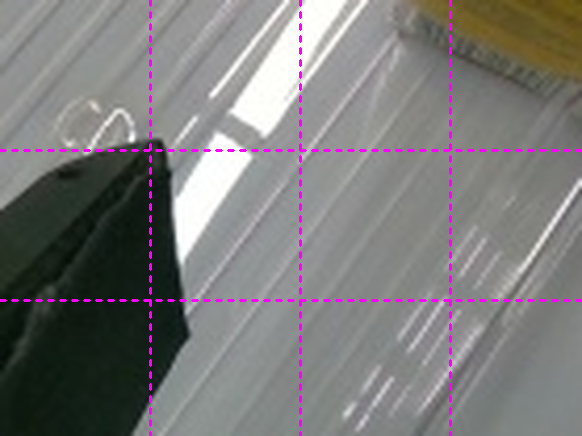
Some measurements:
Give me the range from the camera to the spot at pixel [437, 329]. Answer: About 19.0 cm
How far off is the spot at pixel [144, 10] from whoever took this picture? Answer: About 19.7 cm
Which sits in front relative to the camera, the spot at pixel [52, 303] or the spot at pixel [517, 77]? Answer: The spot at pixel [52, 303]
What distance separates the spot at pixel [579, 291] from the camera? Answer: About 19.1 cm
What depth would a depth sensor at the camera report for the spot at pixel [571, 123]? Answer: About 19.4 cm
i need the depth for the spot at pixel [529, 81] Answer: About 18.5 cm
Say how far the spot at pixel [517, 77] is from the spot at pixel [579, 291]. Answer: About 4.8 cm
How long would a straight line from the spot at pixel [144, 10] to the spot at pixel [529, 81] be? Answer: About 8.3 cm
